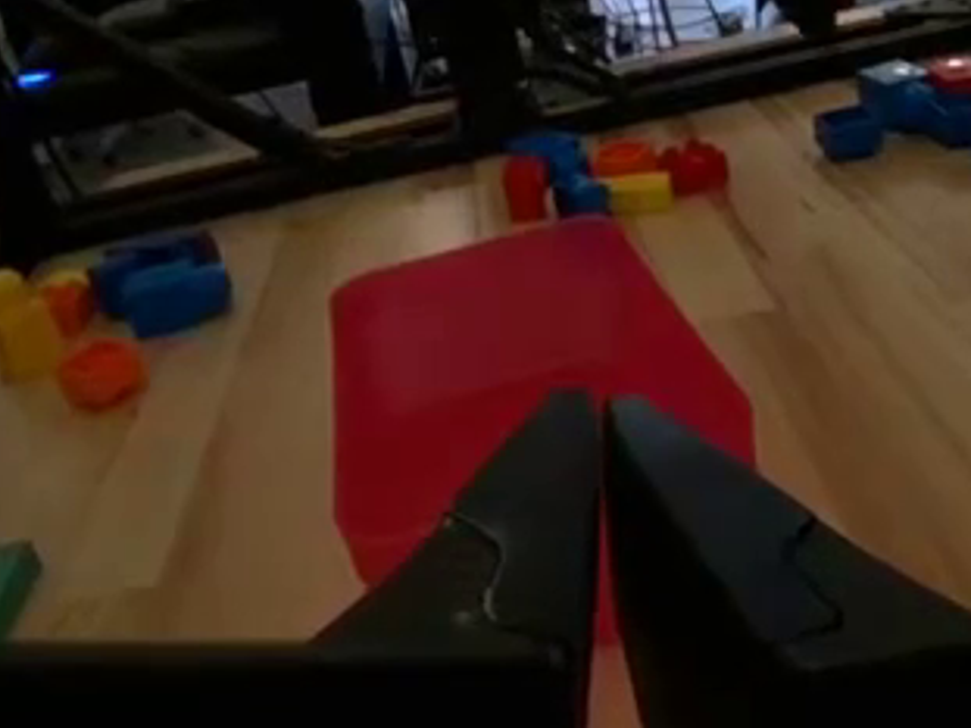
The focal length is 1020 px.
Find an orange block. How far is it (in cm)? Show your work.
Location: (101, 376)
Opposite edges: (67, 392), (143, 354)
Span in the image = sqrt((143 - 67)**2 + (392 - 354)**2) = 85 px
True span ~ 4.2 cm
Distance = focal length * true span / span in the image = 1020 * 4.2 / 85 = 50.4 cm
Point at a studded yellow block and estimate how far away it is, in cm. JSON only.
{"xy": [641, 192], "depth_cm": 60.1}
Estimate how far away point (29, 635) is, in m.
0.377
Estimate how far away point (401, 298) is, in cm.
44.3
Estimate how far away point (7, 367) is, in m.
0.582
